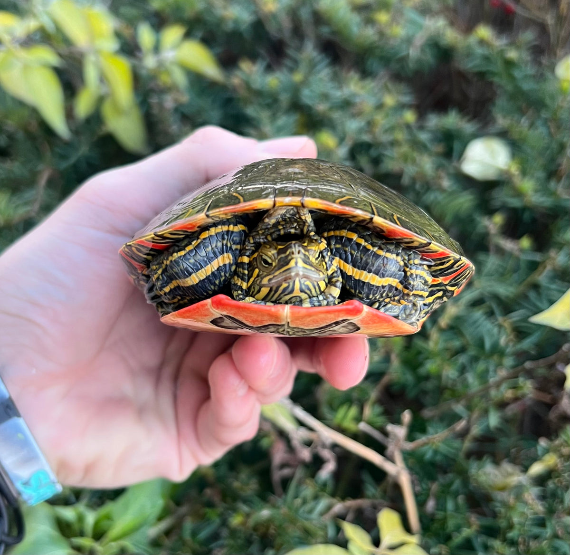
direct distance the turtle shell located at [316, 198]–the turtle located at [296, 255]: 18 millimeters
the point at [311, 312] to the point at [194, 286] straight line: 38 millimeters
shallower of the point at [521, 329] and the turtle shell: The turtle shell
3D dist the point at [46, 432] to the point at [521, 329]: 189 millimeters
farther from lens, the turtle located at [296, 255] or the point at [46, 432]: The point at [46, 432]
